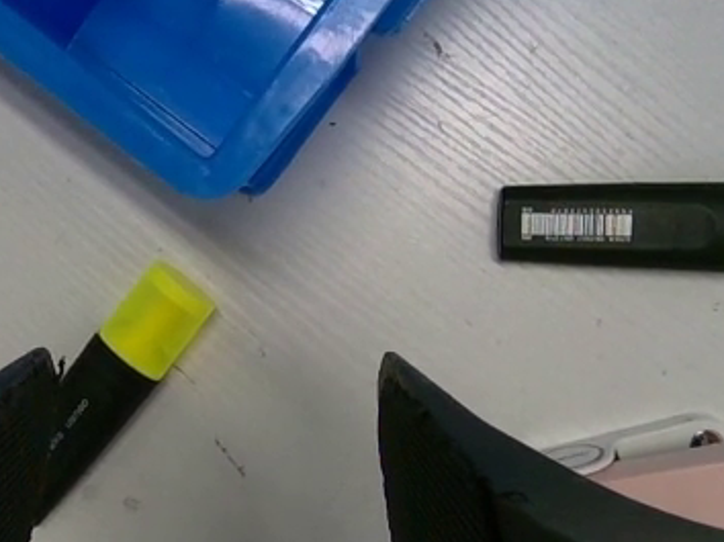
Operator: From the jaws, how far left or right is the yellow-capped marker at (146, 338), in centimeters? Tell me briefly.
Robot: Maybe 2.8 centimeters left.
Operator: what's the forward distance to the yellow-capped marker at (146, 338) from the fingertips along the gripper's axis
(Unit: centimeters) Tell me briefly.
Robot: Looks like 7.0 centimeters.
